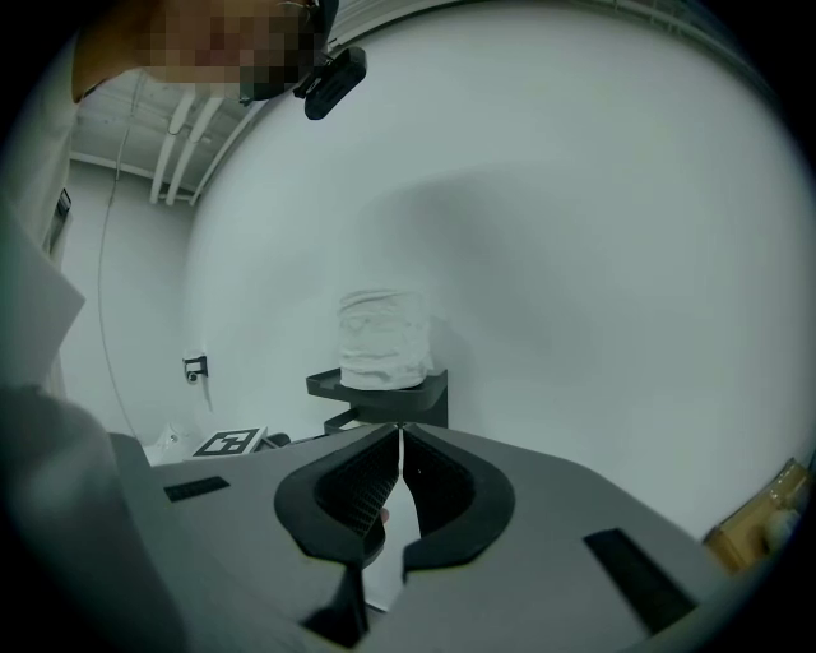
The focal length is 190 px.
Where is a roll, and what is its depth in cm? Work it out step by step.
Pixel: (381, 337)
Endpoints: (388, 288), (388, 389)
Size in the image = 389 - 288 = 101 px
True size ~ 9.7 cm
Depth = focal length * true size / size in the image = 190 * 9.7 / 101 = 18.2 cm
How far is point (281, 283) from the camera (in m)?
0.375
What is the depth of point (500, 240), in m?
0.215
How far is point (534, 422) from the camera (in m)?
0.203
